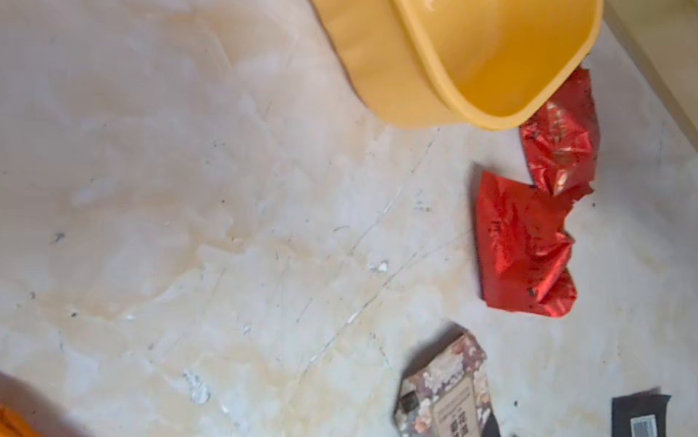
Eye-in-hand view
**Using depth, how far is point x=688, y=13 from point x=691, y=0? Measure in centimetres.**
1.5 centimetres

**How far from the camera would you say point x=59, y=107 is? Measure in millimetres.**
173 millimetres

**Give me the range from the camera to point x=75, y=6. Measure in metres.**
0.177 metres

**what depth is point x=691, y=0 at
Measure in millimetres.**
529 millimetres

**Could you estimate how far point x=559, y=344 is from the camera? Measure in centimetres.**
38.6 centimetres

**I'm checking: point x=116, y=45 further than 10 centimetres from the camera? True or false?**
true

